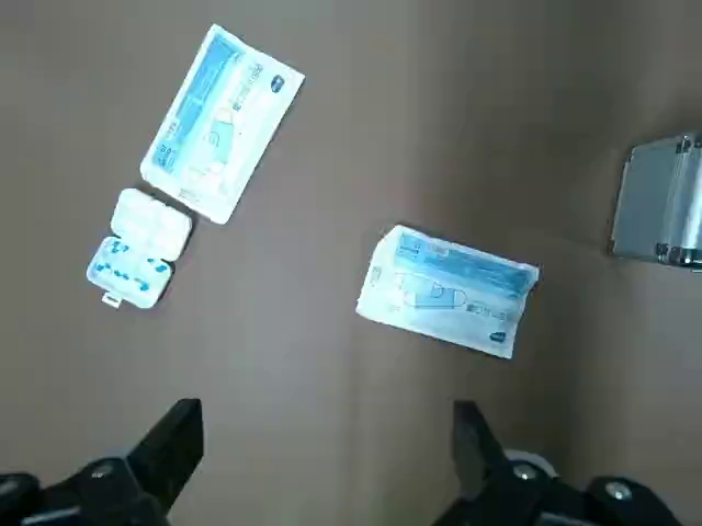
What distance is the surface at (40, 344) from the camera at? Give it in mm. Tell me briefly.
Looks like 661 millimeters.

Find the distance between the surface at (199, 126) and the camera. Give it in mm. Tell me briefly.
Roughly 606 millimeters from the viewpoint.

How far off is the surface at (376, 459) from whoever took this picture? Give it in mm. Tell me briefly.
It's 676 millimeters away.

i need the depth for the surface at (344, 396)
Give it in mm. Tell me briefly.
It's 663 millimeters away.

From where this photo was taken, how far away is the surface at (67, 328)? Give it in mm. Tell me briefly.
657 millimeters or so.

